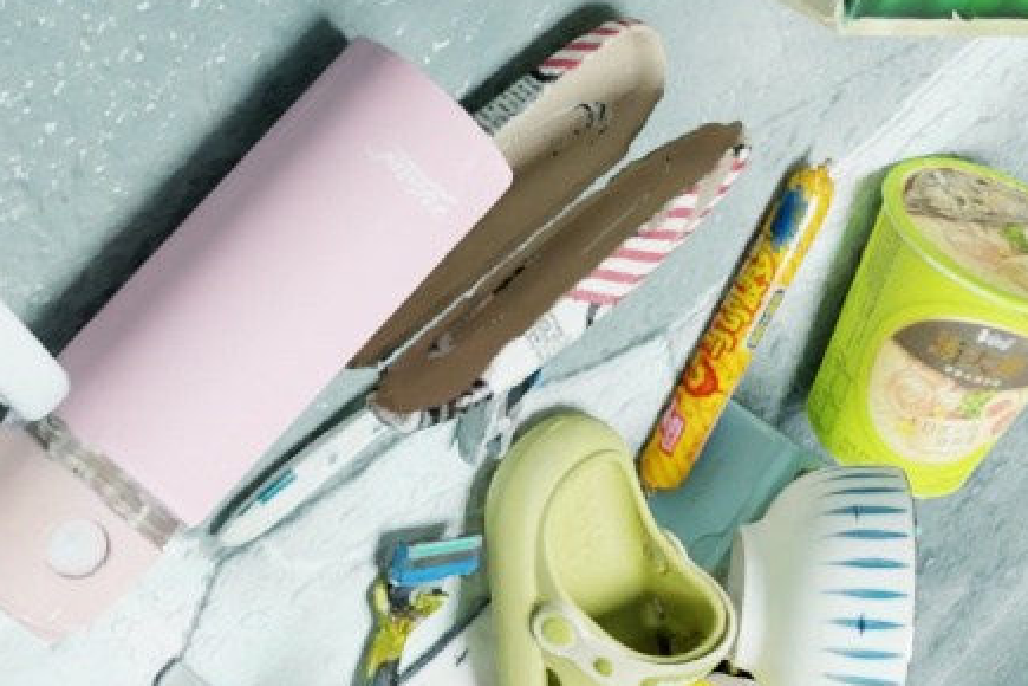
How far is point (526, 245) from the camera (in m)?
0.69
